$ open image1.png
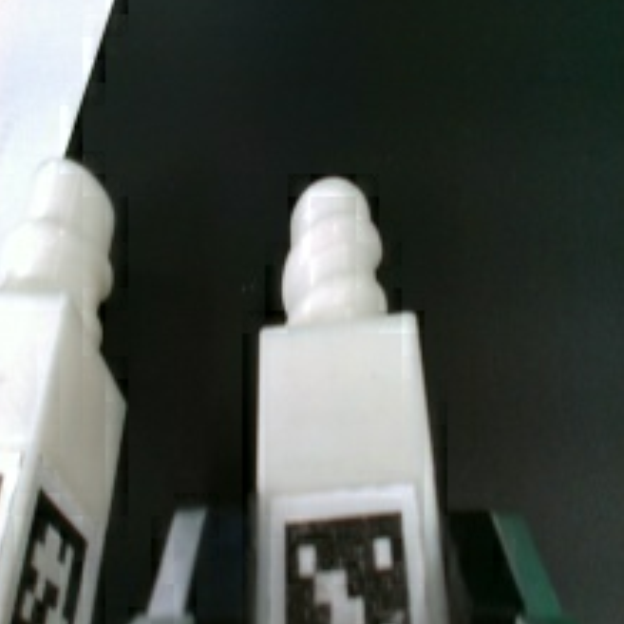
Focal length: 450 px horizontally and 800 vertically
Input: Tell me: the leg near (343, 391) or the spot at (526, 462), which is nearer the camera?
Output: The nearer one is the leg near (343, 391).
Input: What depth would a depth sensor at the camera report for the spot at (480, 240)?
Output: Maybe 0.127 m.
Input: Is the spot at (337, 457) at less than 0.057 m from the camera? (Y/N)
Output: N.
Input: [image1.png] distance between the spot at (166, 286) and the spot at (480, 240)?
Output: roughly 0.088 m
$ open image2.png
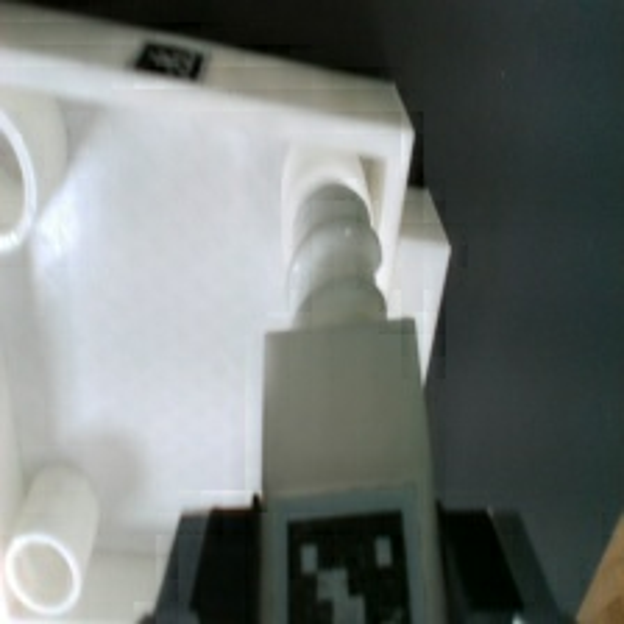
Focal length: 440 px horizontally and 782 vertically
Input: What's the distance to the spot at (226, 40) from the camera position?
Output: I'd estimate 0.162 m.
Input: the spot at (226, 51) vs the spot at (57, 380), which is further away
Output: The spot at (57, 380) is the more distant one.
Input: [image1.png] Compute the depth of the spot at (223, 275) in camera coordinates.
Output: Estimated at 0.127 m.
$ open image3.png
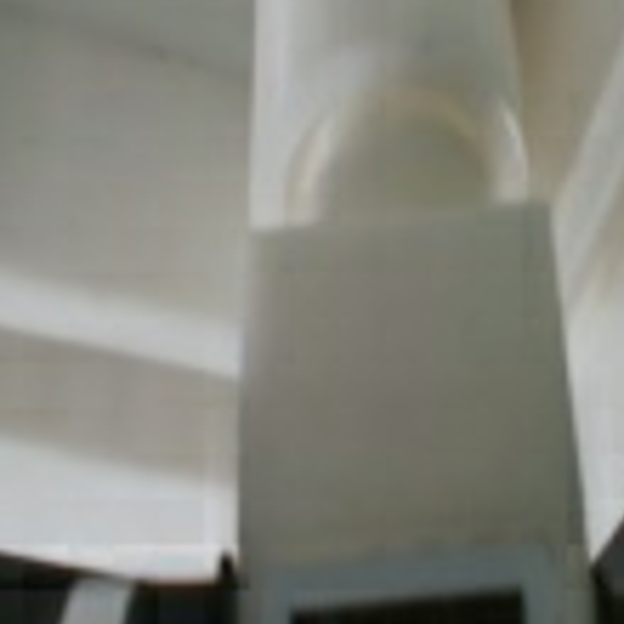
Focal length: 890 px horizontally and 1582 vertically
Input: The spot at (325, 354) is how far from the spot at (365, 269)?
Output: Roughly 0.005 m in a straight line.
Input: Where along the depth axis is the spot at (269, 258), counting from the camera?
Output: The depth is 0.079 m.
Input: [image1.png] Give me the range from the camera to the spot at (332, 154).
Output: The depth is 0.139 m.
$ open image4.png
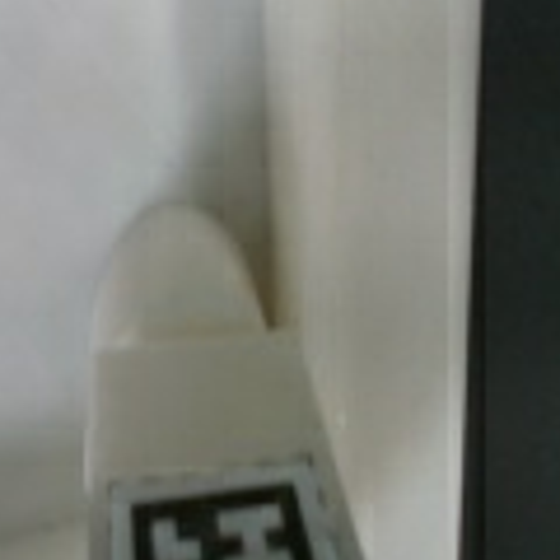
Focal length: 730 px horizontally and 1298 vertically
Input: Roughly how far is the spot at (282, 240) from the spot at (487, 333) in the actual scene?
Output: About 0.051 m, straight-line.
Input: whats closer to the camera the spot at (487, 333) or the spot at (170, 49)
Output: That would be the spot at (170, 49).
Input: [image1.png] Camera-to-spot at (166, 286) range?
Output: That's 0.126 m.
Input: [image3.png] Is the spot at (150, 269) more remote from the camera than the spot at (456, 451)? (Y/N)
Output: Y.
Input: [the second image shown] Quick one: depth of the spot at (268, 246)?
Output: Approximately 0.184 m.
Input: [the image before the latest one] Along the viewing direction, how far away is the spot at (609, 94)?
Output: Estimated at 0.094 m.
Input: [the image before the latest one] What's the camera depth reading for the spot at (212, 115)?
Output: About 0.124 m.
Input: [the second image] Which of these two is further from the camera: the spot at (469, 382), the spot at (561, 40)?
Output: That's the spot at (469, 382).
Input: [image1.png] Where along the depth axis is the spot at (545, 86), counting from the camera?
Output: Roughly 0.144 m.
